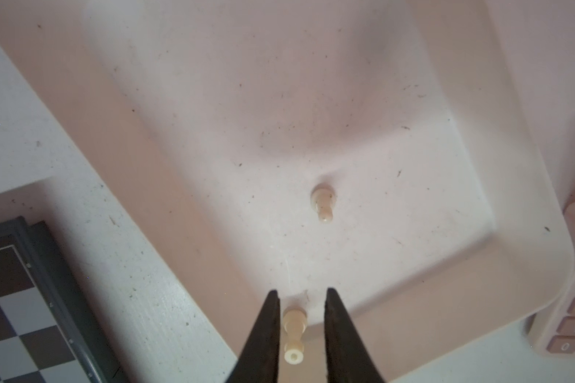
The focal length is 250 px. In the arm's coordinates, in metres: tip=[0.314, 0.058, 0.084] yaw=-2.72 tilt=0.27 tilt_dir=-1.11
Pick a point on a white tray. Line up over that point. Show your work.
White tray: pixel (530, 267)
Where the gripper would land: (298, 221)
Offset right in the image ~ 0.139 m
Offset up in the image ~ -0.017 m
Image right, in the arm's axes = (cos(yaw), sin(yaw)) = (cos(-2.72), sin(-2.72)) = (-0.912, -0.409)
Image up, in the arm's axes = (-sin(yaw), cos(yaw)) = (0.409, -0.912)
Move = offset right * image right + offset up * image up = 0.139 * (-0.912, -0.409) + (-0.017) * (0.409, -0.912) = (-0.134, -0.041) m
Goal = tip + move = (0.314, 0.058) + (-0.134, -0.041) = (0.180, 0.017) m
Distance to move = sqrt((-0.134)**2 + (-0.041)**2) = 0.140 m
Already lined up (within 0.02 m)? 0.140 >= 0.02, so no
